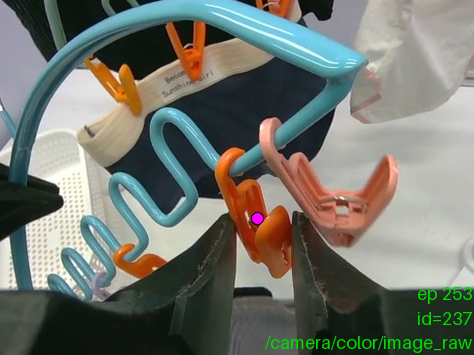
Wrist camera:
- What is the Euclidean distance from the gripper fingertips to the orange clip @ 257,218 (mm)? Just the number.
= 11
